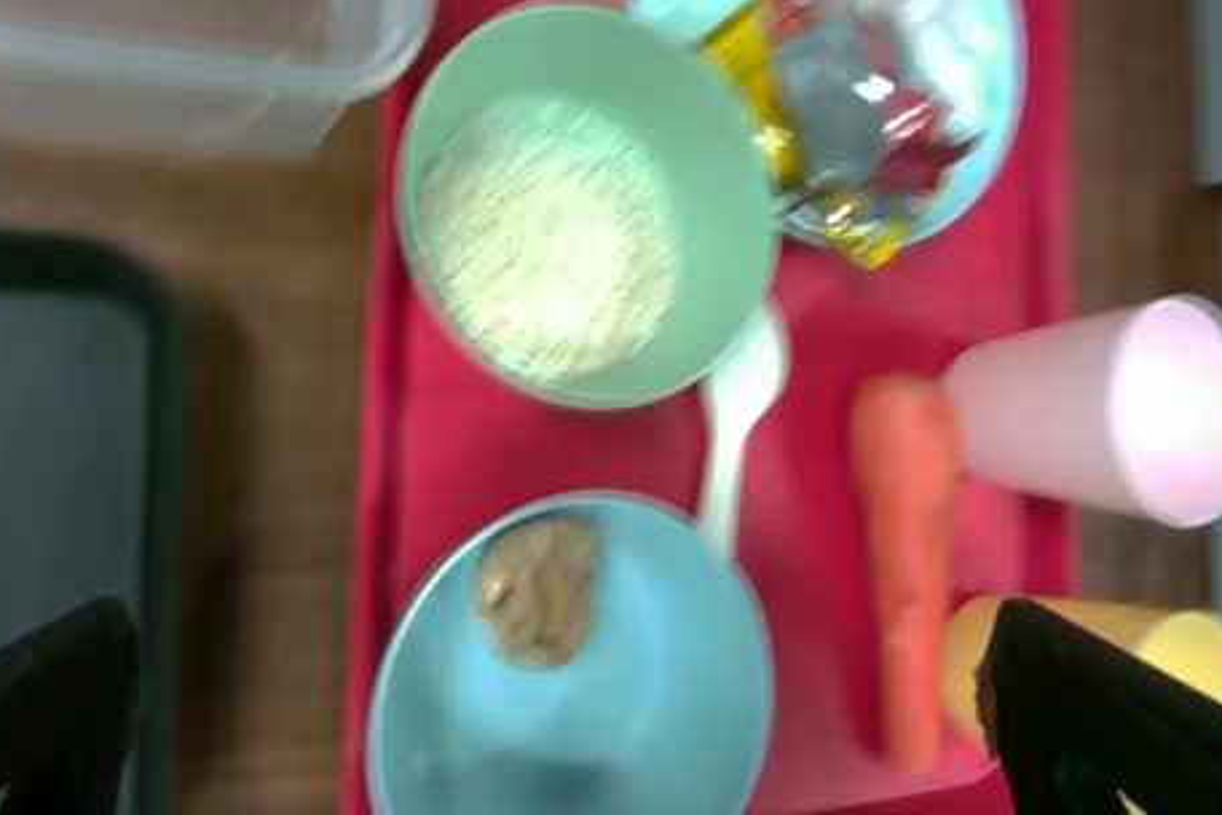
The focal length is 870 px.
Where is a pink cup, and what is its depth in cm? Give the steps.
Pixel: (1108, 400)
Endpoints: (1085, 320), (1131, 513)
Span in the image = sqrt((1131 - 1085)^2 + (513 - 320)^2) = 198 px
Physical span: about 6.6 cm
Distance = focal length * physical span / span in the image = 870 * 6.6 / 198 = 29.0 cm
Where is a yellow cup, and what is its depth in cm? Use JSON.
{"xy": [1191, 642], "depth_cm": 28.4}
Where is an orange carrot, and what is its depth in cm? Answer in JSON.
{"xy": [904, 414], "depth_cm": 30.8}
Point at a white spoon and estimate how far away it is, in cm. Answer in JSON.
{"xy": [743, 382], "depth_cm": 31.2}
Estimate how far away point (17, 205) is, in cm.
23.7
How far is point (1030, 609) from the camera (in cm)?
8.8
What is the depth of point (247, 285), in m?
0.259
